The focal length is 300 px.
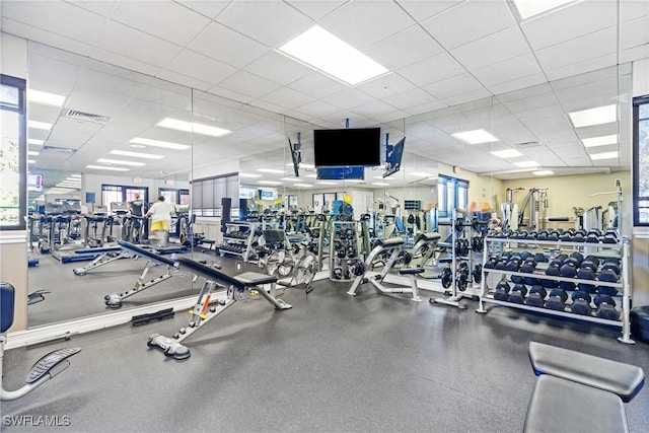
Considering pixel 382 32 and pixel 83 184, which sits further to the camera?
pixel 83 184

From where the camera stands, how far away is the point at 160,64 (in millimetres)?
3473

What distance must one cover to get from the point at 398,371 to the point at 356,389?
1.43ft

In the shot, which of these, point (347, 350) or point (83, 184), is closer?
point (347, 350)

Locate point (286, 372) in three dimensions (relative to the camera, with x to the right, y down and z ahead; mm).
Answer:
(-301, 1237, 2357)

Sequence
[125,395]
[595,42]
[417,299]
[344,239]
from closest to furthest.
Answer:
[125,395]
[595,42]
[417,299]
[344,239]

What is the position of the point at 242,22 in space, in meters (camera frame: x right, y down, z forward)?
(-0.75, -1.78, 2.73)

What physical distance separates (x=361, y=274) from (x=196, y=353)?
2.80m

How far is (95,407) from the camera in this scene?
1926 millimetres

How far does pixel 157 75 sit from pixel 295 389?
3.92 metres

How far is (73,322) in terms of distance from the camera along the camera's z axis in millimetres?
3127

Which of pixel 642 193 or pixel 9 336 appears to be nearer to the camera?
pixel 9 336

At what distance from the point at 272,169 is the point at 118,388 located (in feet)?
16.3

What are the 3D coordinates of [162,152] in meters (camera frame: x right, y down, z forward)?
(-3.66, -1.45, 6.73)

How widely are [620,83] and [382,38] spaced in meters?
3.04

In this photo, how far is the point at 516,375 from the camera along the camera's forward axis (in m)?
2.33

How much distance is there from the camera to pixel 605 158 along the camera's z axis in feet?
13.7

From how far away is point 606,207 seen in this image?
3.73m

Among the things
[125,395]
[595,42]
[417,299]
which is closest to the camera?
[125,395]

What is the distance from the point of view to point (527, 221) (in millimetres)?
4328

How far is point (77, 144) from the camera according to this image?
5.74 m

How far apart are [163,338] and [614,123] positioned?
6413mm

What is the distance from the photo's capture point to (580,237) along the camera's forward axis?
3.46 metres
